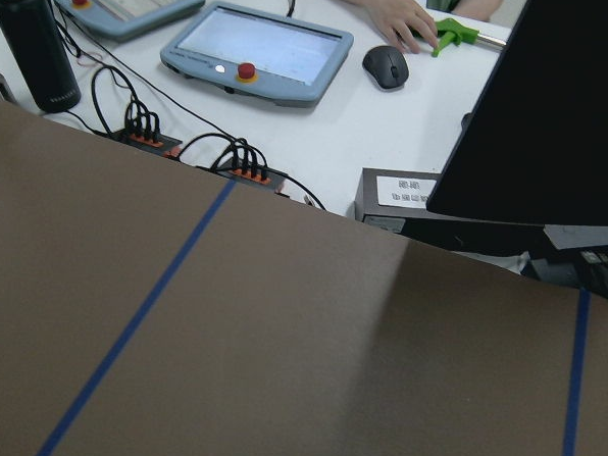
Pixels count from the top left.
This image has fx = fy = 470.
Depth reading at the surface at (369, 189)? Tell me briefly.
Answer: The surface at (369, 189) sits 54.3 centimeters from the camera.
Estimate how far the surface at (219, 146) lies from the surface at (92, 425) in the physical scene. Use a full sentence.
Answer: The Euclidean distance from the surface at (92, 425) to the surface at (219, 146) measures 39.1 centimeters.
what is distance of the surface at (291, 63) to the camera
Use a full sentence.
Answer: Relative to the camera, the surface at (291, 63) sits at a depth of 74.6 centimeters.
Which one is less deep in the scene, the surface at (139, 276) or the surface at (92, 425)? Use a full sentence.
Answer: From the camera's viewpoint, the closer of the surface at (139, 276) and the surface at (92, 425) is the surface at (92, 425).
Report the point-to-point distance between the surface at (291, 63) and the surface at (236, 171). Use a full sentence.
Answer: As the crow flies, the surface at (291, 63) to the surface at (236, 171) is 24.5 centimeters.
